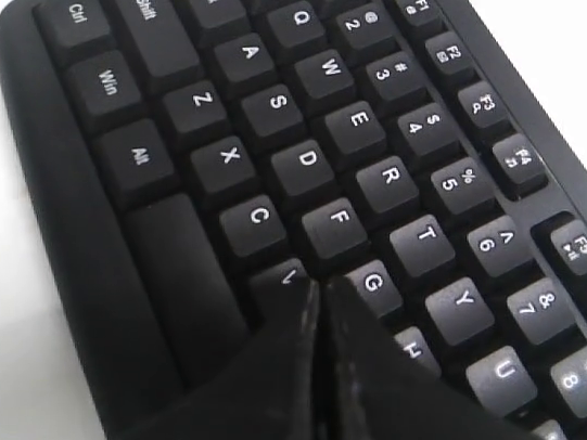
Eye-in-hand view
<question>Compute the depth of the surface at (330, 15) in camera coordinates.</question>
<answer>16.3 centimetres</answer>
<question>Hey, which is nearer the camera, the surface at (36, 228) or the surface at (456, 399)?</question>
<answer>The surface at (456, 399)</answer>
<question>Is the camera closer to the surface at (503, 13) than to the surface at (166, 324)? Answer yes or no.</question>
<answer>No</answer>
